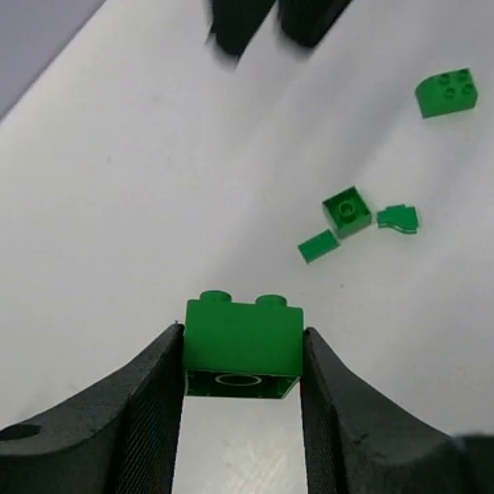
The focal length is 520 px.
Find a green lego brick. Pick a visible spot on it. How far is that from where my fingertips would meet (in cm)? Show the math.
Where the fingertips would meet: pixel (243, 335), depth ≈ 14.9 cm
Green lego brick: pixel (445, 93), depth ≈ 46.2 cm
Ahead = object depth − fingertip depth = 46.2 − 14.9 = 31.3 cm
Right of the fingertips ≈ 17.0 cm
Down from the fingertips ≈ -18.0 cm
Straight-line distance = √(ahead² + right² + down²) = √(31.3² + 17.0² + (-18.0)²) = 39.9 cm
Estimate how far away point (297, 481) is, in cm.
39.5
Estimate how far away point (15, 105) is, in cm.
56.5
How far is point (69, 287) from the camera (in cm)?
48.2
